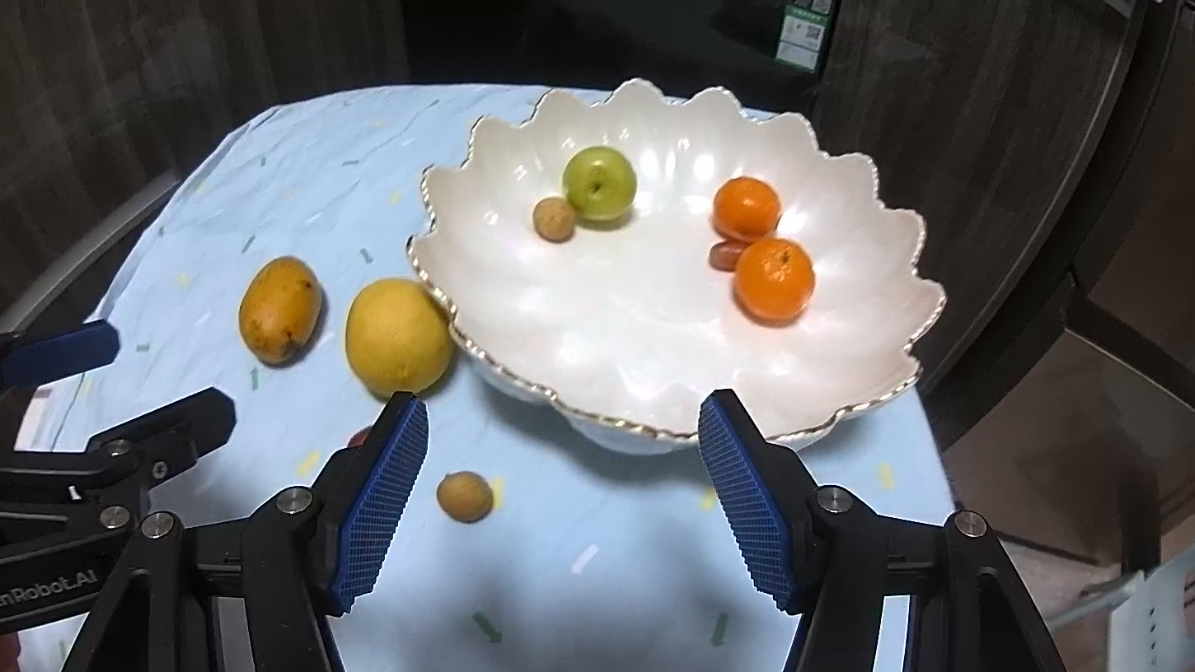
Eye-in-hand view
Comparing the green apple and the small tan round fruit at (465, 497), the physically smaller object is the small tan round fruit.
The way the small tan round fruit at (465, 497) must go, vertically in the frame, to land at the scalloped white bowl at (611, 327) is up.
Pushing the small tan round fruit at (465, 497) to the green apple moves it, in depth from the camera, farther
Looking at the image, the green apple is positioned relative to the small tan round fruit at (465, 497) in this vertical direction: up.
